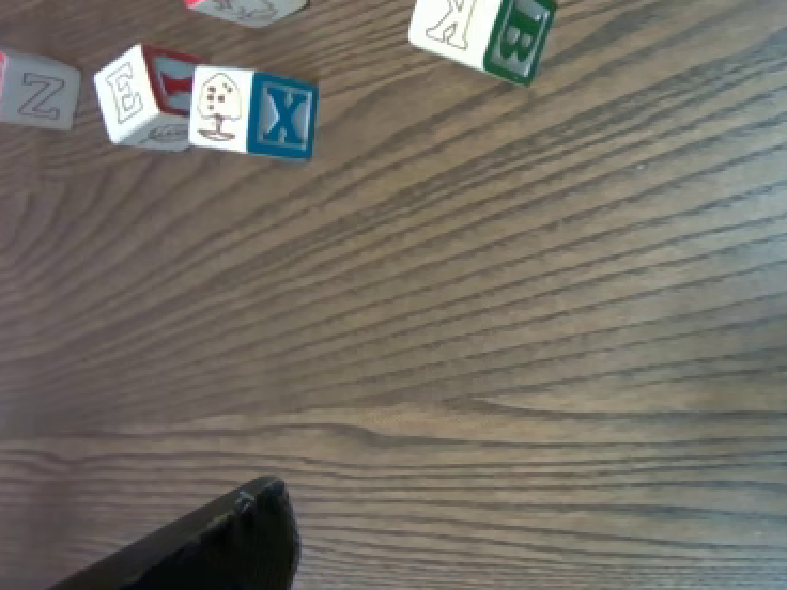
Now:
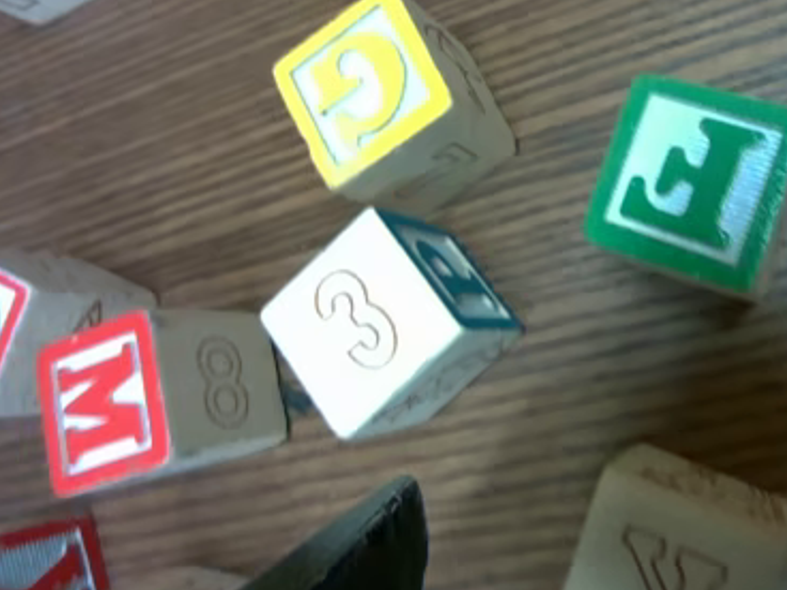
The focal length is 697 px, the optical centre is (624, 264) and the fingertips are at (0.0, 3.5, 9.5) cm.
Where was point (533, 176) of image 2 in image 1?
out of view
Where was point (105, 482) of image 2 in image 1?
out of view
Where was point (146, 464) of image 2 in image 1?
out of view
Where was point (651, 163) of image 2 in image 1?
out of view
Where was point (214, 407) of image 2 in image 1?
out of view
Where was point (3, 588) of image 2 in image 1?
[167, 74]
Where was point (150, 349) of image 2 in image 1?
out of view
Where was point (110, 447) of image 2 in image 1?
out of view
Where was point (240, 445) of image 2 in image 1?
out of view
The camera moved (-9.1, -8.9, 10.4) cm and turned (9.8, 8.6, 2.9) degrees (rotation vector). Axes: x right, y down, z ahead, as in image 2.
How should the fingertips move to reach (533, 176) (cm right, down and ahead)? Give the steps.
Same point in image 1: out of view, so can't triangulate
Depth by eye ~ 15.1 cm
Right of the camera = (x - centre x) * depth / focal length = (533 - 624) * 15.1 / 697 = -2.0 cm
Down from the camera = (y - centre y) * depth / focal length = (176 - 264) * 15.1 / 697 = -1.9 cm
Offset = (right, down, depth) - fingertips = (-2.0, -1.9, 15.1) - (0.0, 3.5, 9.5) = (-2.0, -5.4, 5.6) cm
Would closing now pinch that exact spot? no
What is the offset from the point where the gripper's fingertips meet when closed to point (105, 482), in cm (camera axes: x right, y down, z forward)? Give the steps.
Same point in image 1: out of view, so can't triangulate
Depth by eye ~ 13.2 cm
Right of the camera ~ -10.0 cm
Down from the camera ~ 4.2 cm
Offset = (right, down, depth) - fingertips = (-10.0, 4.2, 13.2) - (0.0, 3.5, 9.5) = (-10.0, 0.7, 3.7) cm
Would closing now pinch that exact spot? no
